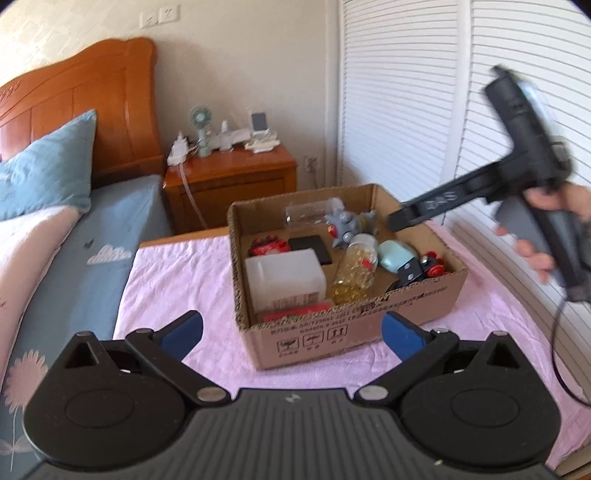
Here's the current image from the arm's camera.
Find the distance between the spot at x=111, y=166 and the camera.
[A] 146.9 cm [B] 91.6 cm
B
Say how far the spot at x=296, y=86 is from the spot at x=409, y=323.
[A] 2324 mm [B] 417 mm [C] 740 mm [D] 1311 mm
D
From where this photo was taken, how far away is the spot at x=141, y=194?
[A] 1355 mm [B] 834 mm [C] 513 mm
B
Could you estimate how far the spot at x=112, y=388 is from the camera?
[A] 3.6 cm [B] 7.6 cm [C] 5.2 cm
C
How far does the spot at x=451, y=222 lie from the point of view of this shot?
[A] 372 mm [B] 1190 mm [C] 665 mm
C
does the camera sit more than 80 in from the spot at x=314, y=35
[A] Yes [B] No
B
